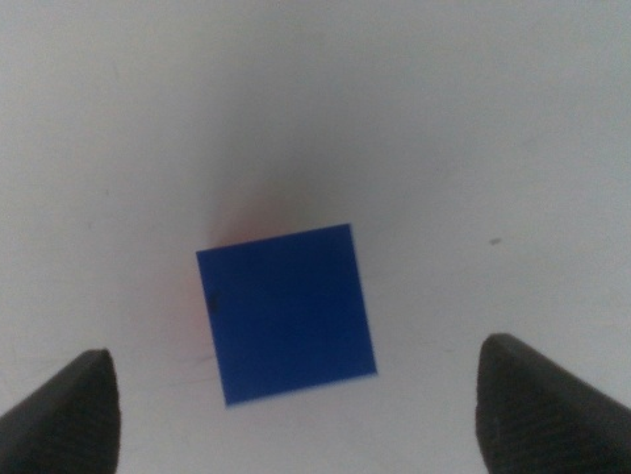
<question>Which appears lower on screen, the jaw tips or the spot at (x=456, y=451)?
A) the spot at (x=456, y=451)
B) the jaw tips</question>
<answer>A</answer>
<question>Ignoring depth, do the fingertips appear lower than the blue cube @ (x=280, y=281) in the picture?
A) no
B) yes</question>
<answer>B</answer>
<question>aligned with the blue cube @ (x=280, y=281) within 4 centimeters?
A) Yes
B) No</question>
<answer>A</answer>
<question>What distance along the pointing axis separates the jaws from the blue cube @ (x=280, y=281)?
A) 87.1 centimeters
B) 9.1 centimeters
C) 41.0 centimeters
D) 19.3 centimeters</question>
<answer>B</answer>
